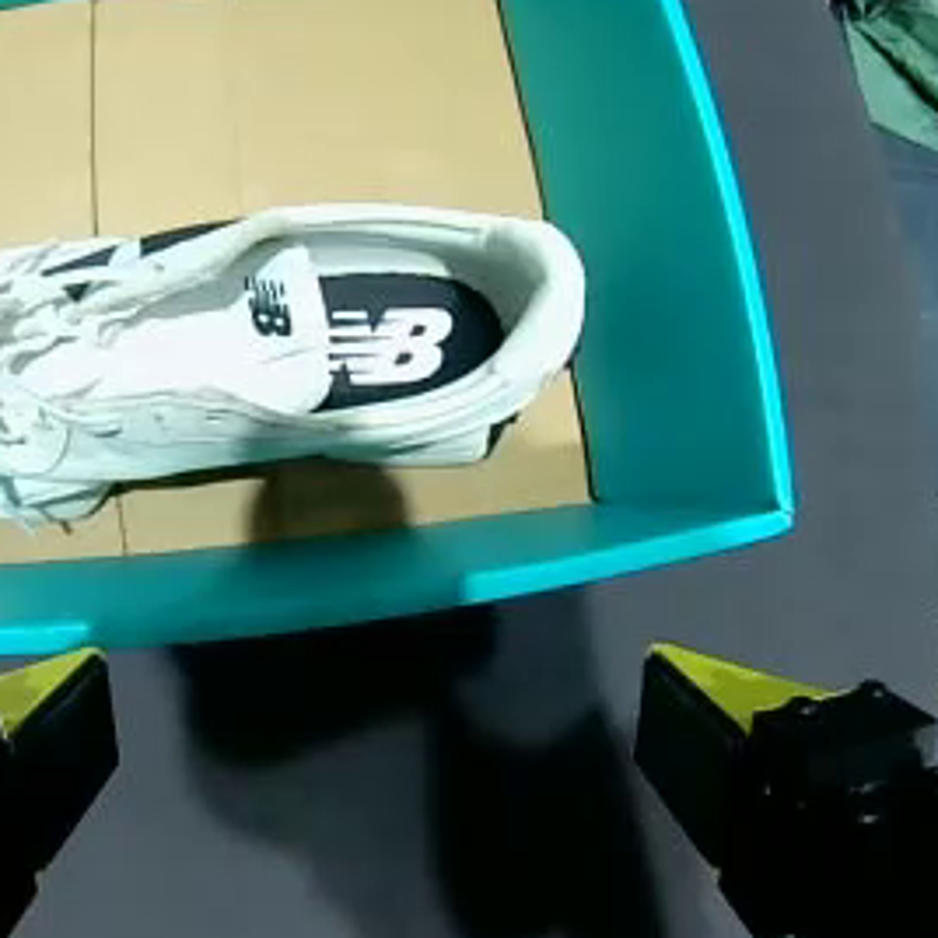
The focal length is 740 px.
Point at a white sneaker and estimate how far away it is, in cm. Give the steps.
Pixel: (22, 379)
Endpoints: (196, 232), (212, 466)
Size in pixels = sqrt((212 - 196)**2 + (466 - 232)**2) = 235 px
True size ~ 7.2 cm
Distance from the camera = focal length * true size / size in pixels = 740 * 7.2 / 235 = 22.7 cm
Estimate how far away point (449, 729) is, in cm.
31.5
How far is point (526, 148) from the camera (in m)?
0.348
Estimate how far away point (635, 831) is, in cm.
32.4
